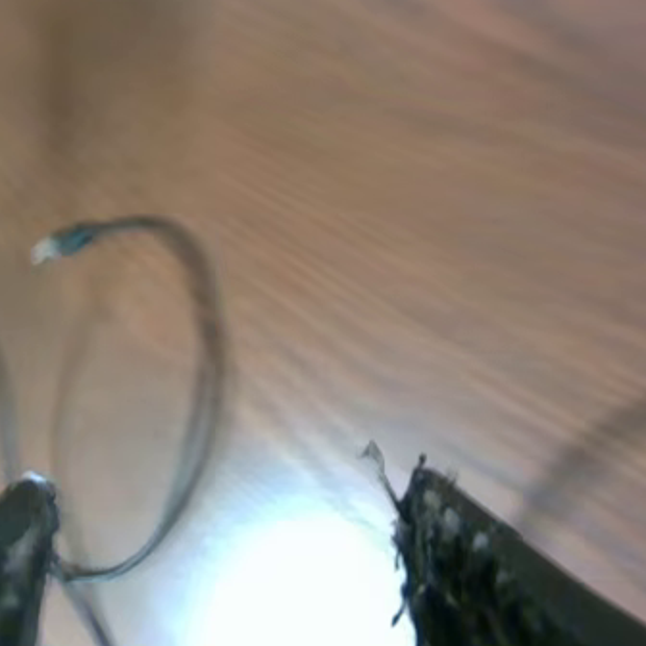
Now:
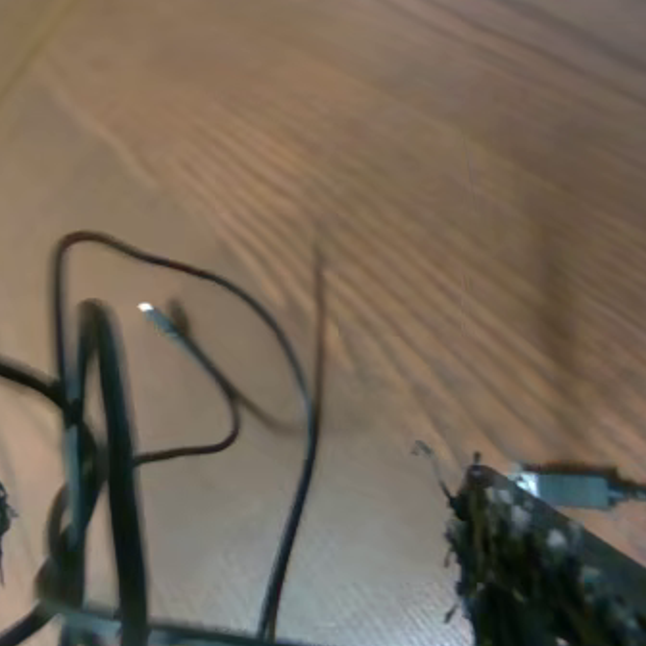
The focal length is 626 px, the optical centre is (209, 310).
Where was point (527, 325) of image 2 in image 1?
[56, 147]
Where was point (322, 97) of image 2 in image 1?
out of view
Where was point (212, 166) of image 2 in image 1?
out of view
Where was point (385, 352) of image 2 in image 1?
out of view
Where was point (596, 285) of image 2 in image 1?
[86, 107]
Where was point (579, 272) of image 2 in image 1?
[78, 101]
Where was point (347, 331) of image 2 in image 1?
out of view
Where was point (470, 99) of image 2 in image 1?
out of view
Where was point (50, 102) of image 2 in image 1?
out of view
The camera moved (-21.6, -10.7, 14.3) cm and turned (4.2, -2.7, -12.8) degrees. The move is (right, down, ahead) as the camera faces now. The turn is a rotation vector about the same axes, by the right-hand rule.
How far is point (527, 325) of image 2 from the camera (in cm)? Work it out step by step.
In image 1: (56, 147)
Lens distortion: small
Without the rotation = (56, 147) rotated by (-4.2, 2.7, 12.8) degrees = (123, 170)
Shift in x = 123 − 527 = -404 px
Pixels from centre = 123 − 209 = -86 px
Depth = (focal length × move right − pixels from centre × move ahead) ÷ shift = (626 × (-21.6) − (-86) × 14.3) ÷ (-404) = (-13521.6 − (-1229.8)) ÷ (-404) = -12291.8 ÷ (-404) = 30.4 cm
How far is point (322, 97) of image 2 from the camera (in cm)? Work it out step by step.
In image 1: out of view, so can't triangulate
Depth ≈ 42.1 cm
